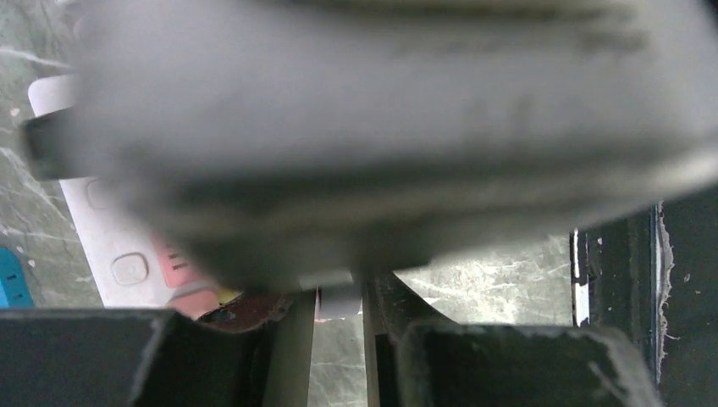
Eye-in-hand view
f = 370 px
[INFO] far object the point at (179, 359) vs the point at (59, 238): The point at (59, 238).
[INFO] estimated 3D distance, the point at (698, 292) to the point at (536, 259): 13 cm.
[INFO] the point at (587, 234) depth estimate: 26 cm.
[INFO] camera-to-point at (604, 278) distance: 27 cm.
